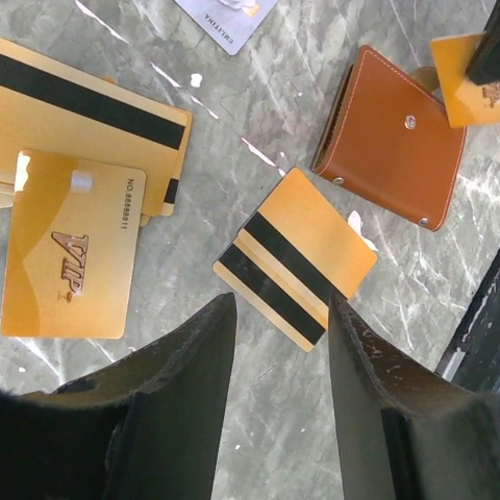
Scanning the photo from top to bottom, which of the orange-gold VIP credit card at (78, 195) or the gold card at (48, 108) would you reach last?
The orange-gold VIP credit card
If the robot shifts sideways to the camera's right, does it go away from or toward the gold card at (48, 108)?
Away from
